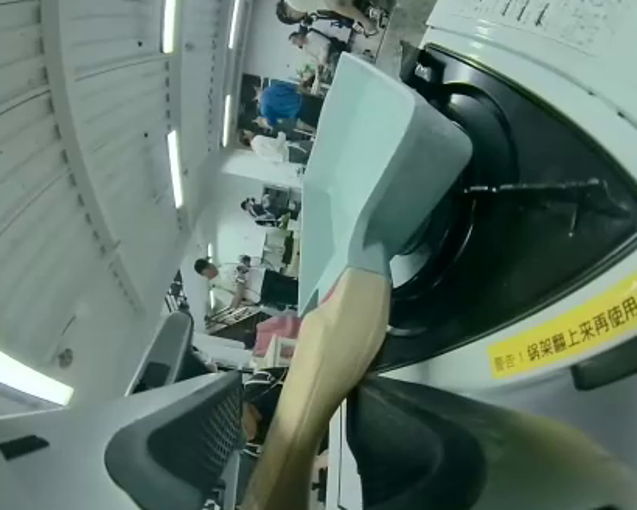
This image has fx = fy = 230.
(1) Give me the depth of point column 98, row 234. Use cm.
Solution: It's about 206.1 centimetres away.
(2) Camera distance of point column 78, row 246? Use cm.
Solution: Around 178.1 centimetres.
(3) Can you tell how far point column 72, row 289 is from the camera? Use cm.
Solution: It's roughly 174.4 centimetres from the lens.
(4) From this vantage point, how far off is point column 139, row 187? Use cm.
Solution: Roughly 280.5 centimetres from the viewpoint.
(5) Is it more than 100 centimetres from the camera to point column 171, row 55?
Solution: yes
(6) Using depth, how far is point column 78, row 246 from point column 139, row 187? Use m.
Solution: It's about 1.376 metres.
